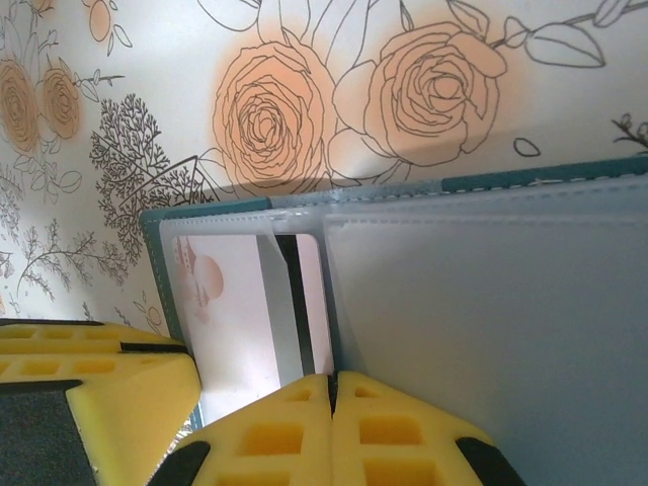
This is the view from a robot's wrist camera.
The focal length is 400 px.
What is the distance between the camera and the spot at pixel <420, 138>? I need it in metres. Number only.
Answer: 0.078
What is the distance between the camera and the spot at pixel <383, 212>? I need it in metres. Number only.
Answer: 0.078
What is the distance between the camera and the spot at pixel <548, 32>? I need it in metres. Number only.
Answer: 0.063
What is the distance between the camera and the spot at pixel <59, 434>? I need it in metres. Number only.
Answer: 0.089
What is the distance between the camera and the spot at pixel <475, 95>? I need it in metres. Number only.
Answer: 0.071
